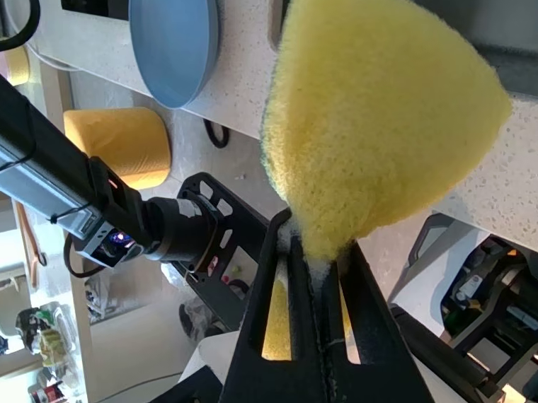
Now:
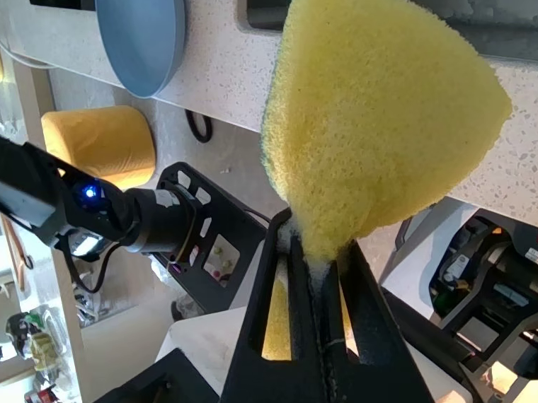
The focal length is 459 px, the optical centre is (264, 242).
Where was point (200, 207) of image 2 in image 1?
[222, 218]
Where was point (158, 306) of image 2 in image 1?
[166, 308]
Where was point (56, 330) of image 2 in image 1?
[66, 327]
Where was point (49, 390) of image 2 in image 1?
[56, 387]
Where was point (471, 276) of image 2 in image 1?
[483, 296]
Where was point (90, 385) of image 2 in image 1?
[96, 384]
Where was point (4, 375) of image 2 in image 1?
[9, 368]
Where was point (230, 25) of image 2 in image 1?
[263, 44]
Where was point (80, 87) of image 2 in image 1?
[99, 88]
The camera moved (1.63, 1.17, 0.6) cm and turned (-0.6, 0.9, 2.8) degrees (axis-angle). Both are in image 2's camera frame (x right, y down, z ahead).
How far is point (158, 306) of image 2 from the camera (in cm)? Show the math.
In image 1: (166, 308)
Lens distortion: small
Without the rotation = (166, 308) rotated by (0.6, -0.9, -2.8) degrees = (162, 308)
Shift in x = 162 - 158 = 4 px, too small to triangulate
Estimated depth ~ 238.9 cm
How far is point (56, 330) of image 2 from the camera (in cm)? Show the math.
In image 1: (66, 327)
Lens distortion: small
Without the rotation = (66, 327) rotated by (0.6, -0.9, -2.8) degrees = (62, 332)
Shift in x = 62 - 56 = 6 px, too small to triangulate
Estimated depth ~ 150.5 cm
